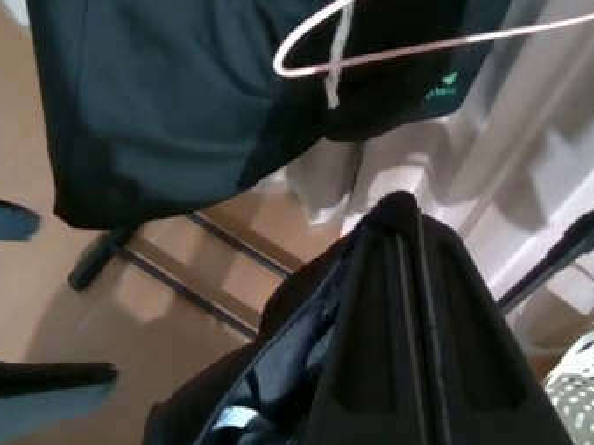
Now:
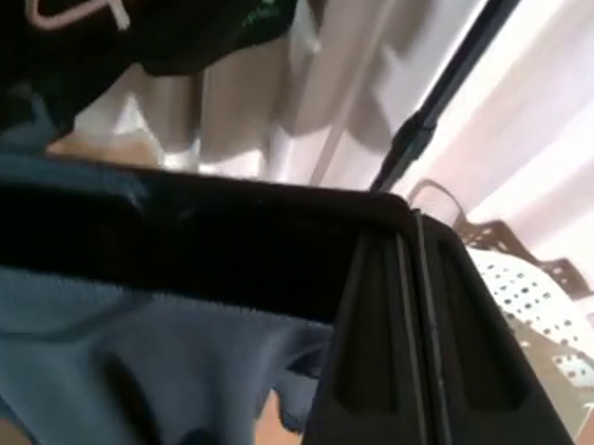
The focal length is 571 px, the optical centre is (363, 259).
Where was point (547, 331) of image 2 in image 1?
out of view
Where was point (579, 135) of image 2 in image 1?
out of view
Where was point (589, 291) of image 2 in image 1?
out of view
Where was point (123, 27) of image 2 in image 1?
[330, 105]
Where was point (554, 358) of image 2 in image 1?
out of view
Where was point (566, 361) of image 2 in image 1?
out of view
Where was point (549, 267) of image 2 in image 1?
out of view
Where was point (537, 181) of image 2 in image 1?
out of view
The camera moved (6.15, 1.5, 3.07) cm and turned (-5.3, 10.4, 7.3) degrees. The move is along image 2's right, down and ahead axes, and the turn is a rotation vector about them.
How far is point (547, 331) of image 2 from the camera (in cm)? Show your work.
Match in image 1: out of view, so can't triangulate
Estimated depth ≈ 123.8 cm
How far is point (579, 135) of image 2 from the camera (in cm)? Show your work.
Match in image 1: out of view, so can't triangulate
Estimated depth ≈ 86.4 cm
